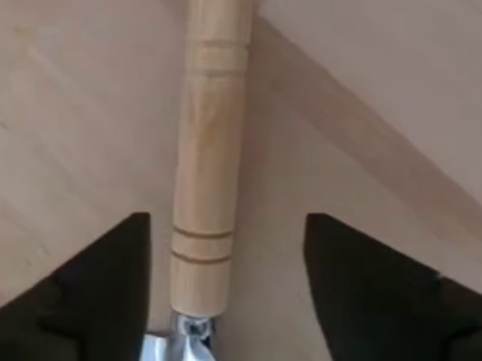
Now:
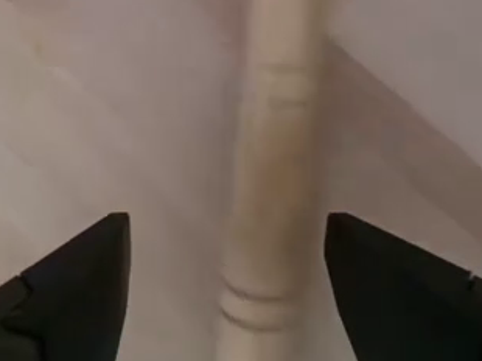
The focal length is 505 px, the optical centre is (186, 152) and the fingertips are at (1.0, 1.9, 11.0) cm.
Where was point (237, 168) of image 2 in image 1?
[180, 130]
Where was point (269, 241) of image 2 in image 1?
[209, 189]
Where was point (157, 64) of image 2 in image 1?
[115, 43]
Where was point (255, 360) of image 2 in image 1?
[200, 291]
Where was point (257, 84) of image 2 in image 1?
[196, 59]
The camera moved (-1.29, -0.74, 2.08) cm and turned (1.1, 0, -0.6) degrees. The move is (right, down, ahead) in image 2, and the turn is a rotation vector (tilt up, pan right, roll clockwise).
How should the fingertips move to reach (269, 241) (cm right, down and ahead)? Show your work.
In image 1: (209, 189)
Lens distortion: small
Without the rotation = (209, 189) rotated by (-1.1, 0, 0.6) degrees = (209, 199)
Parallax in x = 209 − 269 = -60 px
Pixels from centre = 209 − 186 = 23 px
Depth = (focal length × move right − pixels from centre × move ahead) ÷ parallax = (505 × (-1.29) − 23 × 2.08) ÷ (-60) = (-651.45 − 47.84) ÷ (-60) = -699.29 ÷ (-60) = 11.7 cm
Right of the camera = (x − centre x) × depth ÷ focal length = (269 − 186) × 11.7 ÷ 505 = 1.9 cm
Down from the camera = (y − centre y) × depth ÷ focal length = (241 − 152) × 11.7 ÷ 505 = 2.1 cm
Offset = (right, down, depth) − fingertips = (1.9, 2.1, 11.7) − (1.0, 1.9, 11.0) = (0.9, 0.2, 0.7) cm
Is that point where the fingertips would close? maybe
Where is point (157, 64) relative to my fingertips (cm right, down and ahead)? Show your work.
In image 1: (115, 43)
Lens distortion: small
Without the rotation = (115, 43) rotated by (-1.1, 0, 0.6) degrees = (116, 52)
Parallax in x = 116 − 157 = -41 px
Pixels from centre = 116 − 186 = -70 px
Depth = (focal length × move right − pixels from centre × move ahead) ÷ parallax = (505 × (-1.29) − (-70) × 2.08) ÷ (-41) = (-651.45 − (-145.6)) ÷ (-41) = -505.85 ÷ (-41) = 12.3 cm
Right of the camera = (x − centre x) × depth ÷ focal length = (157 − 186) × 12.3 ÷ 505 = -0.7 cm
Down from the camera = (y − centre y) × depth ÷ focal length = (64 − 152) × 12.3 ÷ 505 = -2.1 cm
Offset = (right, down, depth) − fingertips = (-0.7, -2.1, 12.3) − (1.0, 1.9, 11.0) = (-1.7, -4.0, 1.3) cm
Is that point where the fingertips would close? no
